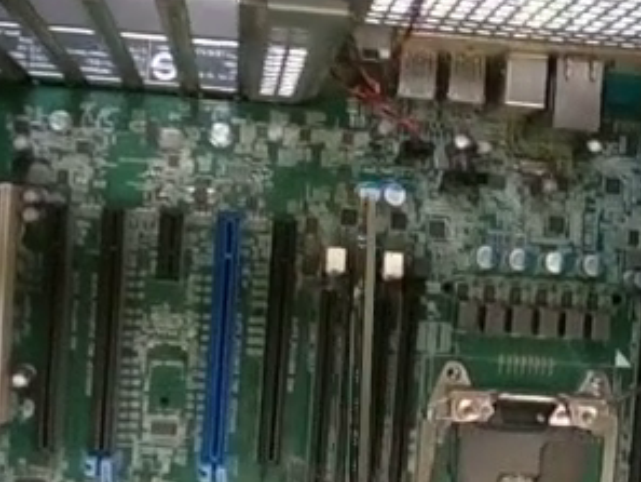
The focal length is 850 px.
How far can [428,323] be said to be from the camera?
1.056 ft

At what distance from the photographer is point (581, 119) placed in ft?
0.98

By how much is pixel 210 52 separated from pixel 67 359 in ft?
0.41

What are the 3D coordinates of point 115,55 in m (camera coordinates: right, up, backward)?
(-0.064, 0.058, -0.268)

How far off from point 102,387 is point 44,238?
0.06 meters

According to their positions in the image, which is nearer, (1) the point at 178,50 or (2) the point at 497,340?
(1) the point at 178,50

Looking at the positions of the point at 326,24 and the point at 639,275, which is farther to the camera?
the point at 639,275

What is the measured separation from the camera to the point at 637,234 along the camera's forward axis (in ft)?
1.09

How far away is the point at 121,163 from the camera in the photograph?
1.027 ft

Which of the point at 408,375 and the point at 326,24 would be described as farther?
the point at 408,375

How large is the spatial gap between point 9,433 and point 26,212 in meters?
0.08

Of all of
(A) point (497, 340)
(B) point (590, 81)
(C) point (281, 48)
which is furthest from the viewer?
(A) point (497, 340)

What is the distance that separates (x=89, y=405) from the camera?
0.31 m

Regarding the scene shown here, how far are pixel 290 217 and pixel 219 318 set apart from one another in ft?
0.15

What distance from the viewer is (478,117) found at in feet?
1.07

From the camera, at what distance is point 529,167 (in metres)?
0.33

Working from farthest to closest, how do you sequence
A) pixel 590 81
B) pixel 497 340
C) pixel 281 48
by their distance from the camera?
pixel 497 340
pixel 590 81
pixel 281 48

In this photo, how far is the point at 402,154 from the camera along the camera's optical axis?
322 mm

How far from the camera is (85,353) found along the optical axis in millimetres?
308

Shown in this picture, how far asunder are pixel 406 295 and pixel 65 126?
0.458ft

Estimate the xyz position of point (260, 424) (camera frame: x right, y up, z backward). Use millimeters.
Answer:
(-23, -68, -312)

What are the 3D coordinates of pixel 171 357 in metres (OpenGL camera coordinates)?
(-0.055, -0.043, -0.311)
